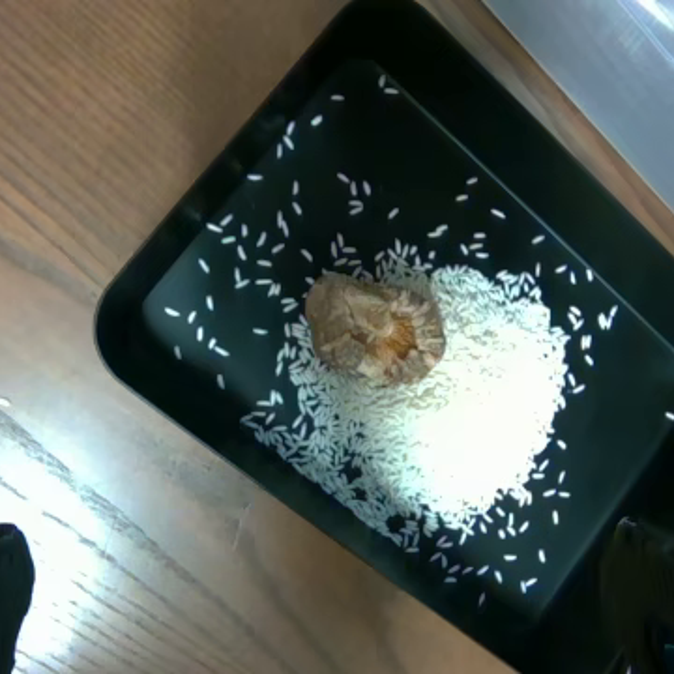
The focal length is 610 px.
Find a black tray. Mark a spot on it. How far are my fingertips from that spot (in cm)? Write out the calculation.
Where the fingertips would meet: at (312, 552), depth: about 9.5 cm
Black tray: at (424, 130), depth: about 28.3 cm
Ahead = object depth - fingertip depth = 28.3 - 9.5 = 18.8 cm
Right of the fingertips: about 5.0 cm
Down from the fingertips: about -13.0 cm
Straight-line distance = sqrt(ahead^2 + right^2 + down^2) = sqrt(18.8^2 + 5.0^2 + (-13.0)^2) = 23.4 cm
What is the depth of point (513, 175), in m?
0.286
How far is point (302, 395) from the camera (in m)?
0.274
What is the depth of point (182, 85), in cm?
26.2
